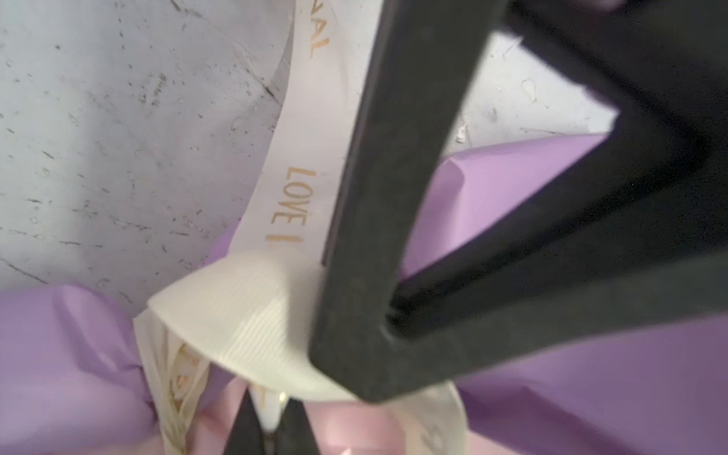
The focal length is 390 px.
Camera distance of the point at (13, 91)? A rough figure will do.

Approximately 0.12m

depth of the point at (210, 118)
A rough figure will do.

Approximately 0.15m

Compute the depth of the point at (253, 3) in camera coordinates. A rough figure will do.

Approximately 0.16m

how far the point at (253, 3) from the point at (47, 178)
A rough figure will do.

Approximately 0.11m

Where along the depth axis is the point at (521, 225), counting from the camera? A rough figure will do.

Approximately 0.07m

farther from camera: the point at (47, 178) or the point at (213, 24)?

The point at (213, 24)

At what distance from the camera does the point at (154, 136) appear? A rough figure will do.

Approximately 0.14m

